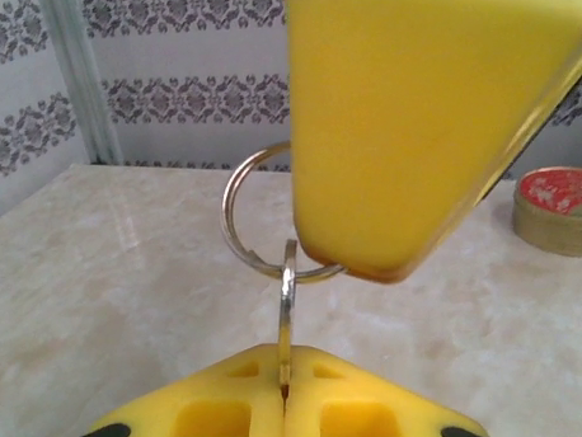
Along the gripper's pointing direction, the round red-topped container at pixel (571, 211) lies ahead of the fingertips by 12.2 inches.
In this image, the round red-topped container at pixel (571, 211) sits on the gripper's right.
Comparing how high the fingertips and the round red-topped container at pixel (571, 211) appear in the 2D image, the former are lower.
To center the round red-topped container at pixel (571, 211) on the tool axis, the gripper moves 9.7 inches to the right and 5.2 inches down.
